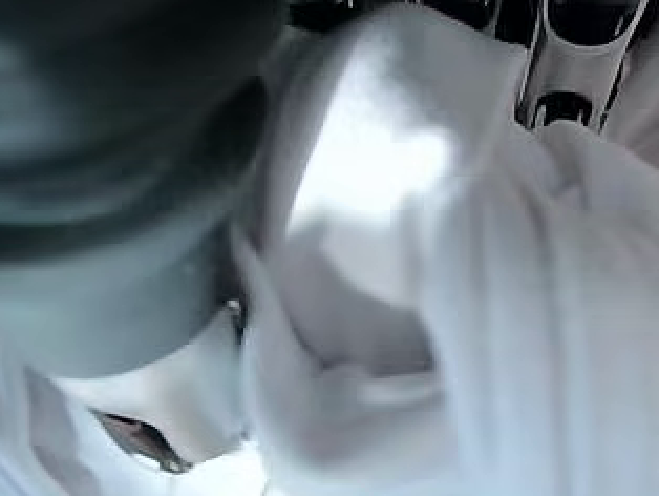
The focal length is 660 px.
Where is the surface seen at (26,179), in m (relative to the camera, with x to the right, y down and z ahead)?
(-0.029, -0.006, 0.068)

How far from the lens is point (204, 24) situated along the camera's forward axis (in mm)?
66

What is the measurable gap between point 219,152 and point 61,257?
0.02 m

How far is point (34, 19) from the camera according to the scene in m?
0.06

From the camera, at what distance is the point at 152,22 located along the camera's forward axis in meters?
0.06

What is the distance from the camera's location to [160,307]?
92mm

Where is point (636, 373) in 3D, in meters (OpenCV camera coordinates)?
(0.042, 0.017, 0.088)

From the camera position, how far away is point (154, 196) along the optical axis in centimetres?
7.6

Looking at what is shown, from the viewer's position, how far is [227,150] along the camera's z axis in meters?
0.08

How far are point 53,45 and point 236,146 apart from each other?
0.083 feet

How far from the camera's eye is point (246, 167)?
0.273 feet

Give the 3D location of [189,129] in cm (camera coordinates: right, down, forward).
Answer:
(-1.5, -1.2, 7.3)

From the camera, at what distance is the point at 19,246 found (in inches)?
3.01

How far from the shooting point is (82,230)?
0.08 metres
